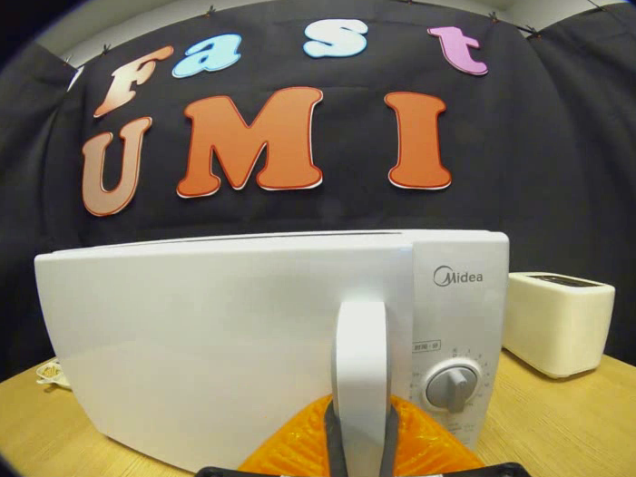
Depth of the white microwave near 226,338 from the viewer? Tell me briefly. The camera is 14.4 cm from the white microwave near 226,338.
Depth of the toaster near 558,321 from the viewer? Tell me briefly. The camera is 27.9 cm from the toaster near 558,321.
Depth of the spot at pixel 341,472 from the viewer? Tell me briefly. The camera is 6.7 cm from the spot at pixel 341,472.
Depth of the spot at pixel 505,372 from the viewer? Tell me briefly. The camera is 34.1 cm from the spot at pixel 505,372.
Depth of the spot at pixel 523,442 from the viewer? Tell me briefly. The camera is 16.9 cm from the spot at pixel 523,442.
